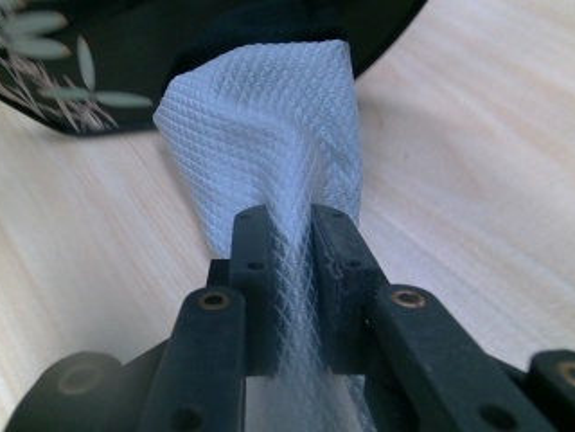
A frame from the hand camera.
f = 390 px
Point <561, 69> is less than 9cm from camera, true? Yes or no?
No

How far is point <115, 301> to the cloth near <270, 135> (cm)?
I get 7.5cm.

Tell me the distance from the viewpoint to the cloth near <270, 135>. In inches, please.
The depth is 4.1in.

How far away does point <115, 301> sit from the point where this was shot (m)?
0.125m, roughly.

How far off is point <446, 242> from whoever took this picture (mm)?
It's 126mm away.

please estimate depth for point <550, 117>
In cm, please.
It's 14.2cm away.

